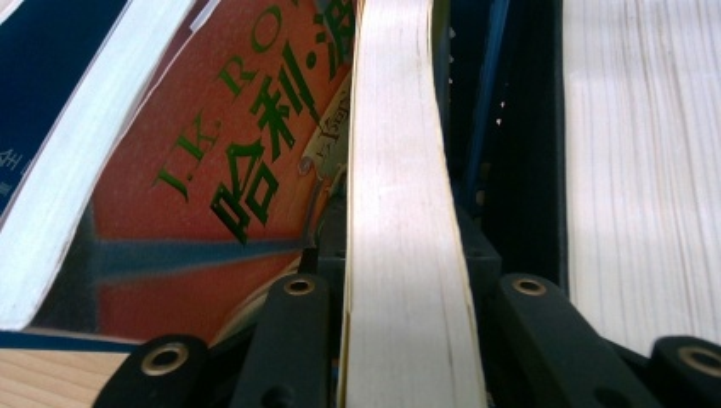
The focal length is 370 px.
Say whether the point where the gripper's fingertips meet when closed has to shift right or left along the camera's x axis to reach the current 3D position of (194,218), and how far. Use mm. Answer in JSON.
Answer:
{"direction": "left", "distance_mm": 46}

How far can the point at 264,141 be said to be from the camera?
0.101m

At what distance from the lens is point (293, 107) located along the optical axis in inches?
4.30

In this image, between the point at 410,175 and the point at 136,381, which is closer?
the point at 136,381

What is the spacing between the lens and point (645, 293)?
0.069 metres

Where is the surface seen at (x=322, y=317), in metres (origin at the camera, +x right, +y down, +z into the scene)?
(-0.006, 0.020, 0.064)

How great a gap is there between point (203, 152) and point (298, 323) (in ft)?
0.151

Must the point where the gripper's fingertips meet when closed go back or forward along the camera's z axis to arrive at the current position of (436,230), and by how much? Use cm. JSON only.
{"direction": "back", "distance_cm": 3.8}

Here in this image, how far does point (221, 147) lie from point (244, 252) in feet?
0.092

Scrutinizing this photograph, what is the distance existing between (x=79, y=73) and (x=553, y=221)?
0.129m

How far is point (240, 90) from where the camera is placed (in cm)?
9.1

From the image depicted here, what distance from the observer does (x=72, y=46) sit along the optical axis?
98 millimetres

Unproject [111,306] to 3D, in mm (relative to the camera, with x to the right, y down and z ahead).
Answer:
(-44, 18, 66)

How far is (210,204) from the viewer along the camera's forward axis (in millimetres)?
86

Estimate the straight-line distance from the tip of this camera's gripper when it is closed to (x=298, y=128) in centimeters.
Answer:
4.0

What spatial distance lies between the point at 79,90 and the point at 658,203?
12.2cm

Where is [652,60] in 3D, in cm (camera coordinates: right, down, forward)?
(7.2, -3.5, 9.0)

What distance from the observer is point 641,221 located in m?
0.075

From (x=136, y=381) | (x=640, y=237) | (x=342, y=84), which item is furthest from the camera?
(x=342, y=84)

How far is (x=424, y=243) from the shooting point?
7.3 centimetres

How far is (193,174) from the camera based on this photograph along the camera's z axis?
81 mm

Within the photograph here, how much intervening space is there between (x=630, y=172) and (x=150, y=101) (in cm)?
10.1

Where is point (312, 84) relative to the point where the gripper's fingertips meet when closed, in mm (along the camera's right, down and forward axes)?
(-23, -43, 1)

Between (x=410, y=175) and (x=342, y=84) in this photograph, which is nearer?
(x=410, y=175)

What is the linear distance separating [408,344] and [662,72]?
0.089 m

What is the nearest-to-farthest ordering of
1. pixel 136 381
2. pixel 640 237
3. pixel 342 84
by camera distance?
pixel 136 381
pixel 640 237
pixel 342 84
